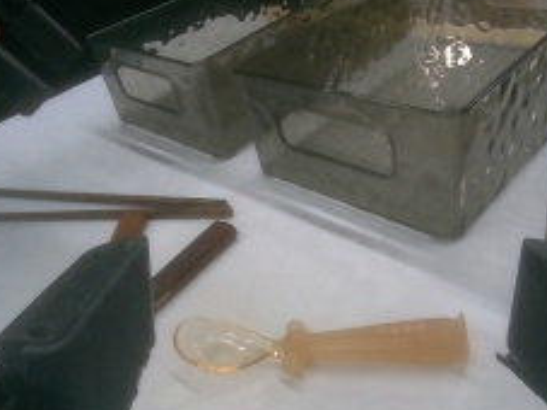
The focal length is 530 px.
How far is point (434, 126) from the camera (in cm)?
24.0
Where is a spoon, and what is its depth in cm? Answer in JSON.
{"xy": [218, 346], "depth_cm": 25.5}
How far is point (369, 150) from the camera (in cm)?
29.7
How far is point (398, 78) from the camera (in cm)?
43.7
